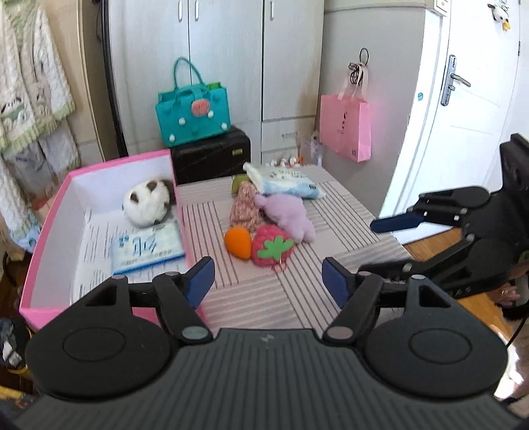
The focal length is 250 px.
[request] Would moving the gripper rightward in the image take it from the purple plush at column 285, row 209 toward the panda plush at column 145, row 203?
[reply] No.
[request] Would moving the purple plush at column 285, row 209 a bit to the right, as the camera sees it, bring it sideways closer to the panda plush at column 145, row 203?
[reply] No.
